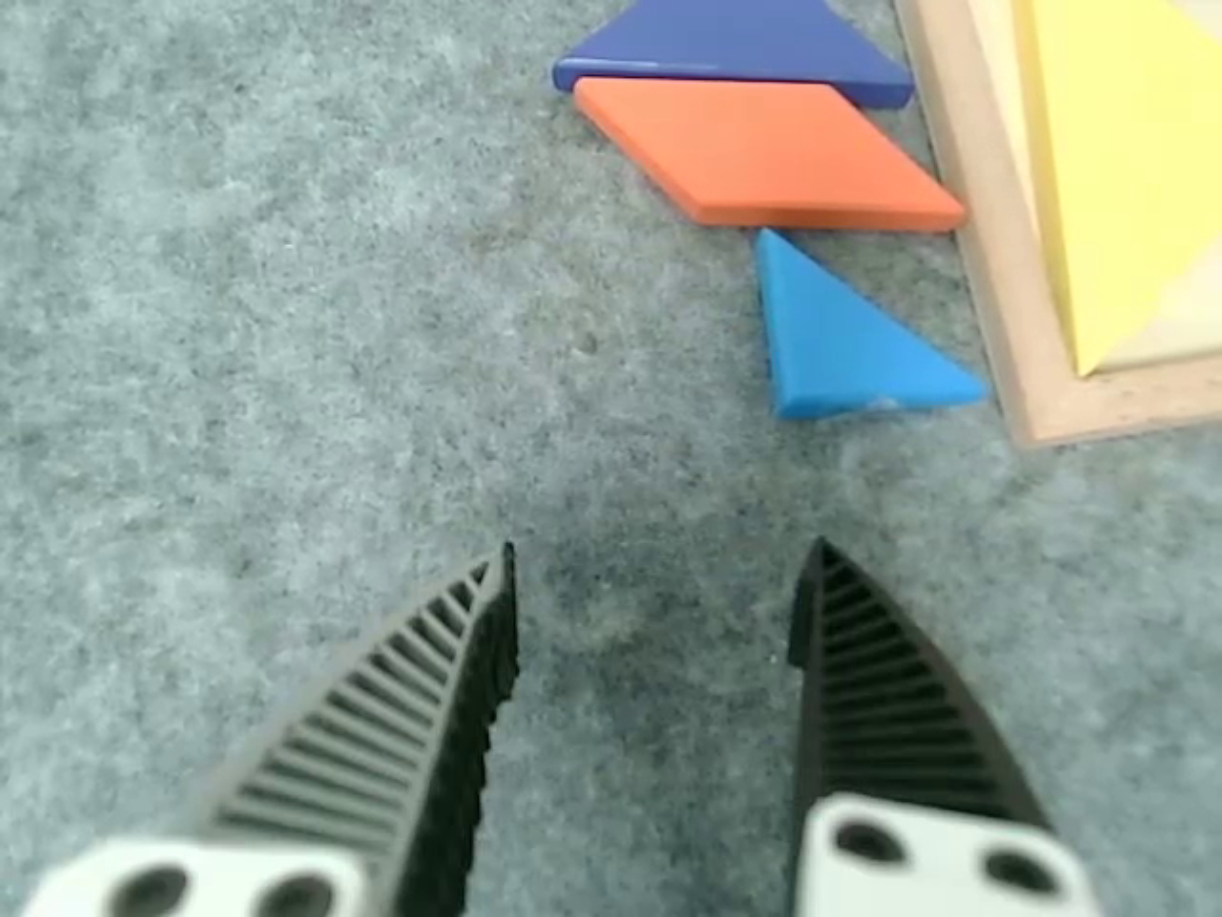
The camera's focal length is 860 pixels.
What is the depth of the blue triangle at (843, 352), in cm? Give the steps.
Real span ≈ 2.4 cm
Edge pixels: (797, 417), (877, 305)
Apparent span = √((877 − 797)² + (417 − 305)²) = 138 px
Distance from the camera = focal length × real span ÷ apparent span = 860 × 2.4 ÷ 138 = 15.0 cm
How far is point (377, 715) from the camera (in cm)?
9.6
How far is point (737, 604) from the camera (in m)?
0.15
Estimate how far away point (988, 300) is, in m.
0.15
